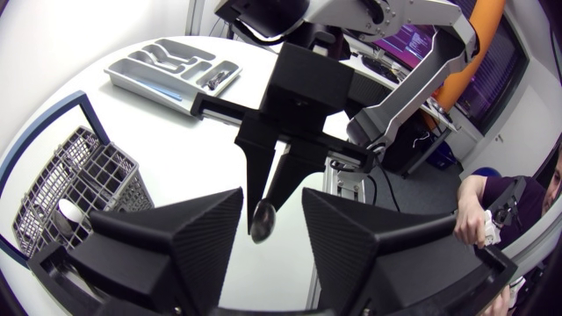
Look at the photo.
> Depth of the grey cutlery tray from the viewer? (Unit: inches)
17.8 inches.
